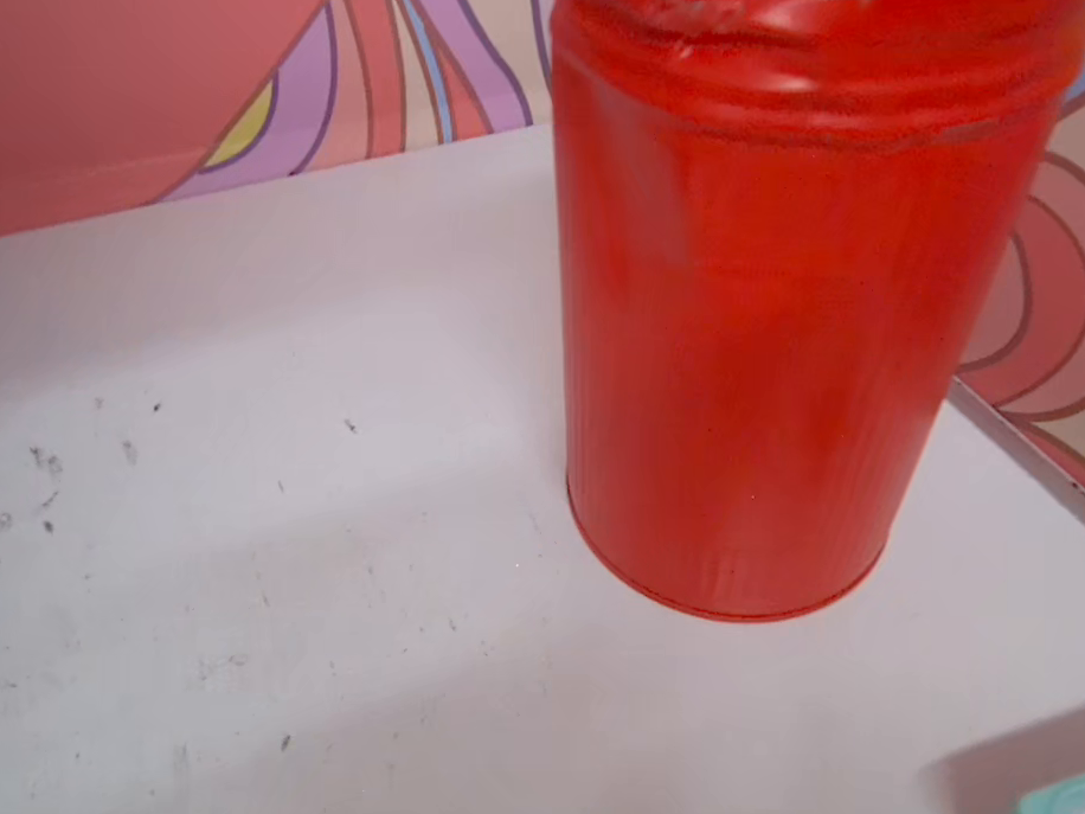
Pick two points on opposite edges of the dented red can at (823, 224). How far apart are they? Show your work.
Real size ≈ 10.3 cm
Edge pixels: (553, 126), (988, 285)
Size in the image = sqrt((988 - 553)^2 + (285 - 126)^2) = 463 px
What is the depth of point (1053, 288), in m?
0.302
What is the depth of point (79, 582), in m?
0.233
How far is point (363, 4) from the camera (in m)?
0.399
